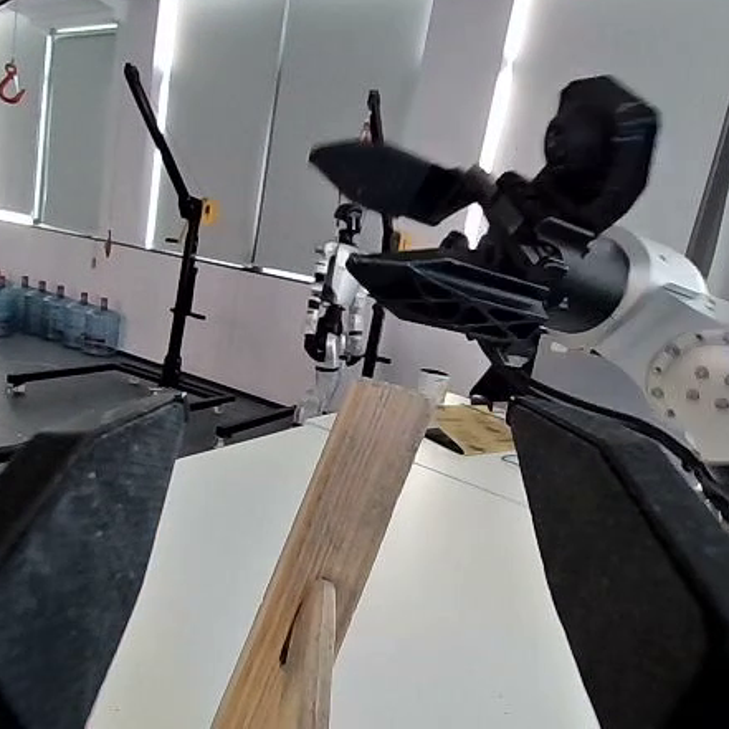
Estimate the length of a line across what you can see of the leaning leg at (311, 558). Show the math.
Real size: about 2.6 cm
Endpoints: (282, 547), (365, 580)
Apparent size = sqrt((365 - 282)^2 + (580 - 547)^2) = 89 px
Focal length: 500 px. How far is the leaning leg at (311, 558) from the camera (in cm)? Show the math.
Depth = focal length * real size / apparent size = 500 * 2.6 / 89 = 14.6 cm
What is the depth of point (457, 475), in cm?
80.5
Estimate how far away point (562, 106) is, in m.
0.206
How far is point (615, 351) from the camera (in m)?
0.251
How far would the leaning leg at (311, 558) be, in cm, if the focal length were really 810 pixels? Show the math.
Depth = focal length * real size / apparent size = 810 * 2.6 / 89 = 23.7 cm
